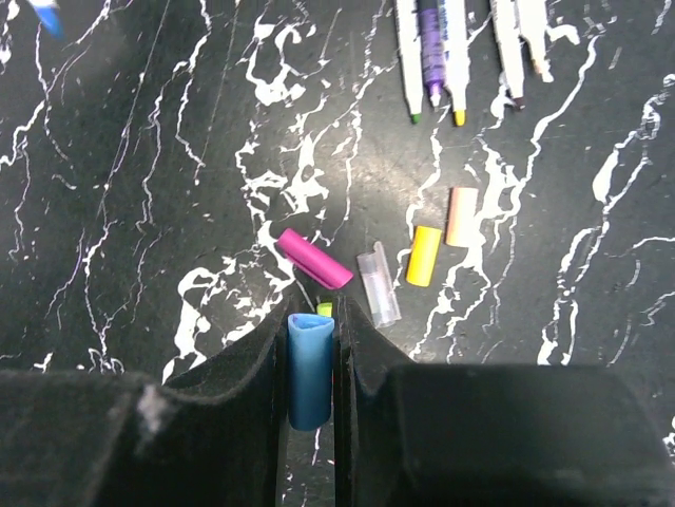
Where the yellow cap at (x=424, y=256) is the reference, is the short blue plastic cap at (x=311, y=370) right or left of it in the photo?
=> left
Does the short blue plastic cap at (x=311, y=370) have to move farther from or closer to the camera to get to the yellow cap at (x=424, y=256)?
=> farther
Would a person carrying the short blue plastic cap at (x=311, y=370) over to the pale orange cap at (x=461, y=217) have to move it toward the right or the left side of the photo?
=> right
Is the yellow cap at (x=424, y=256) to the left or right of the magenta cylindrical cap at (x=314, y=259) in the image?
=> right
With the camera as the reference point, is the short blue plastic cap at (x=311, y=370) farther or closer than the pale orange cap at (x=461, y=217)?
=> closer
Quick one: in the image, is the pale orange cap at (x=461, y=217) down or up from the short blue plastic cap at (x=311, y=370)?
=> up
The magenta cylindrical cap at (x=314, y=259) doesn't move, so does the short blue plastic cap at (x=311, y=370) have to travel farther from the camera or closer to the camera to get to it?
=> farther
